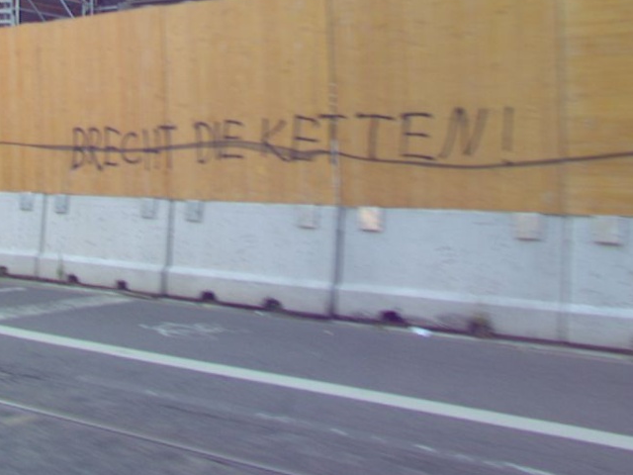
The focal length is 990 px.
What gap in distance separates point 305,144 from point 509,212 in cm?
193

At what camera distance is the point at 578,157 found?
8318 millimetres

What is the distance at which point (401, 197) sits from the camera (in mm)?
9058

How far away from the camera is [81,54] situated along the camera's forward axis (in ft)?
35.5

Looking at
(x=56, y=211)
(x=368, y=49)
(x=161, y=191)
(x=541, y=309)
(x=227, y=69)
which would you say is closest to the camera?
(x=541, y=309)

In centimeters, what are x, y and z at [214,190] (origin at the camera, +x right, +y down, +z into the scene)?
(-104, -45, 1003)

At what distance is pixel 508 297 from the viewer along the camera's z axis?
860 centimetres

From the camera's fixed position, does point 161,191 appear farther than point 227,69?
Yes

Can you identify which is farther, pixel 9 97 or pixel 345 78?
pixel 9 97

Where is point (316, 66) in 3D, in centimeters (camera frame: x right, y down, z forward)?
(-1, -153, 921)

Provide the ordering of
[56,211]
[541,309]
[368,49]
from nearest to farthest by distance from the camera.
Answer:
[541,309] → [368,49] → [56,211]

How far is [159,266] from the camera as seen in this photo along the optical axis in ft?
34.0

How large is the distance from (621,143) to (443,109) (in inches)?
56.1

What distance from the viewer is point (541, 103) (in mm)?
8365

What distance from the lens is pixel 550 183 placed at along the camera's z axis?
8458 mm

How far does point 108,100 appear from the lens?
10.7 metres

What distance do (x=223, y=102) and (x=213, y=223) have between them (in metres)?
1.19

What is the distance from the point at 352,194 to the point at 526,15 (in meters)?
2.15

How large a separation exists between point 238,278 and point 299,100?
181cm

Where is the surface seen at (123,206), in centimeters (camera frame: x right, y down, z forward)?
(-211, -31, 1068)

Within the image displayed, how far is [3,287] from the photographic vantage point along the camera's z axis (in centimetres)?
1149

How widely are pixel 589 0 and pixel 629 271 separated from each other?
2.03 meters

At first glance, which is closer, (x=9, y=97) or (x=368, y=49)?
(x=368, y=49)
